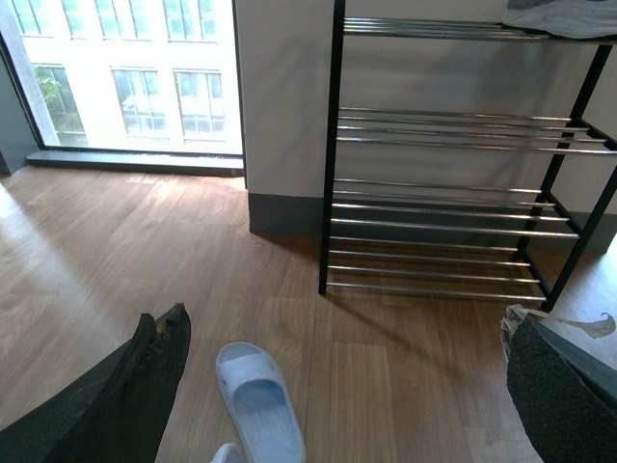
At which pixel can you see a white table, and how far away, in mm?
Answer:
I'd need a view that shows the white table, and this one doesn't.
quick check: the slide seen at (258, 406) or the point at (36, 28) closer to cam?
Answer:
Should be the slide seen at (258, 406).
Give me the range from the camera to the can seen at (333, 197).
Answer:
The camera can't see the can from here.
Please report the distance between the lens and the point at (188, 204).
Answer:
Approximately 1169 millimeters.
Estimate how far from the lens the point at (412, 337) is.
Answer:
The depth is 739 millimeters.
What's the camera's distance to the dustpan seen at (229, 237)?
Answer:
I don't see the dustpan anywhere in the frame.
